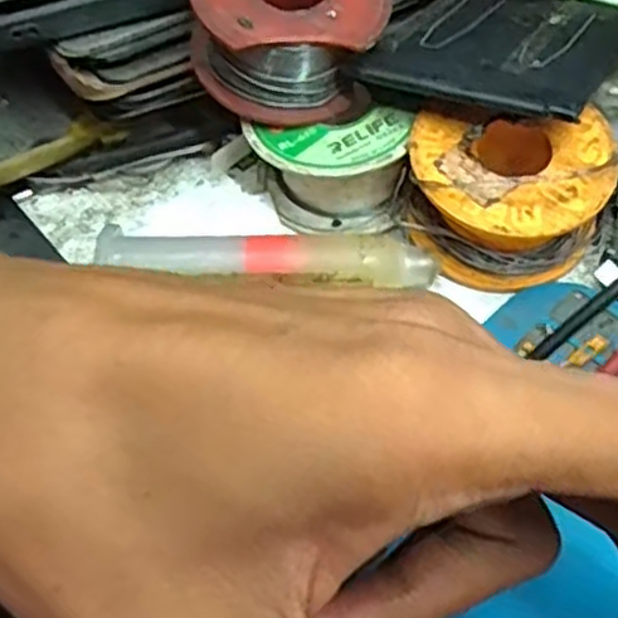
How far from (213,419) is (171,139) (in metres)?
0.16

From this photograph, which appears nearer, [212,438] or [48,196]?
[212,438]

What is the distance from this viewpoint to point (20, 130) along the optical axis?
0.836ft

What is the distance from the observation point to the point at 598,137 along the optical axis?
0.705 ft

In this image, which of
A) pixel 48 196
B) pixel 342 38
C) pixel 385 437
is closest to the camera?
pixel 385 437

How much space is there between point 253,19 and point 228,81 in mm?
23

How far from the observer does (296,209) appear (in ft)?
0.82

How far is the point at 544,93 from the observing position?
201 mm

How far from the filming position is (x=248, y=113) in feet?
0.74

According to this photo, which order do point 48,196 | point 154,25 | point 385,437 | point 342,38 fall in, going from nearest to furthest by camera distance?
point 385,437 < point 342,38 < point 154,25 < point 48,196

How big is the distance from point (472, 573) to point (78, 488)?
70 millimetres

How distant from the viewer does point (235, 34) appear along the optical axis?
0.21 m

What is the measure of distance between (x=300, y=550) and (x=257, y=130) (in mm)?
139

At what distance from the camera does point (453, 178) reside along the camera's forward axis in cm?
21.1

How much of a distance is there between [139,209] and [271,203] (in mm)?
41

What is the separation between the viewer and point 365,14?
21.5 centimetres

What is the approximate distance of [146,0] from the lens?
23.3cm

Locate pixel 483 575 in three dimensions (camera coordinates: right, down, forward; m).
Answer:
(0.030, 0.046, 0.147)

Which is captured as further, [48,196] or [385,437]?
[48,196]

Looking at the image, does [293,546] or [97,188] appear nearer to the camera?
[293,546]

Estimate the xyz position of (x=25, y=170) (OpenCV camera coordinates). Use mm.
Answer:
(-83, -41, 250)

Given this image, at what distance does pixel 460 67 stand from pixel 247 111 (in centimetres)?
5.8

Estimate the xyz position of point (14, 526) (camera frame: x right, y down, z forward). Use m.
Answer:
(-0.040, 0.029, 0.118)
